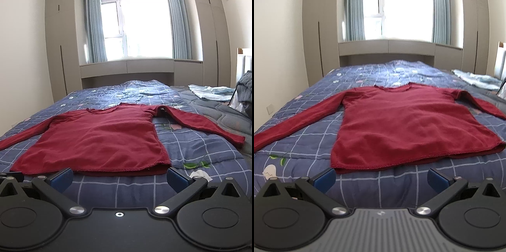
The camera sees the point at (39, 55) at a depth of 1.68 m.
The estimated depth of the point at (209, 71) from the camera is 1.80 m.
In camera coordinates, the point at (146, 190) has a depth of 0.23 m.
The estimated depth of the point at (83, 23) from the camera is 1.95 m.
